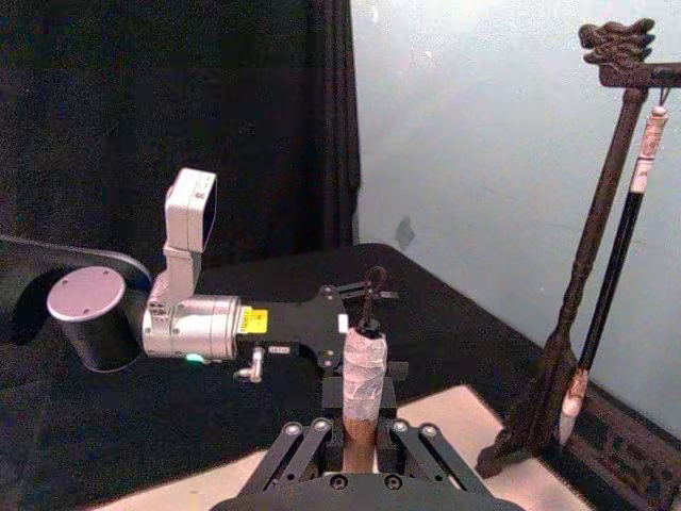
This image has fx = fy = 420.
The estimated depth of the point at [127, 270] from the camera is 0.376 m.
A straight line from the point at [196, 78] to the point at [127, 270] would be 0.544 m long.
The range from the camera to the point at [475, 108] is 0.601 m.
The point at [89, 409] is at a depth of 0.464 m.
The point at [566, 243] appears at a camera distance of 0.503 m.
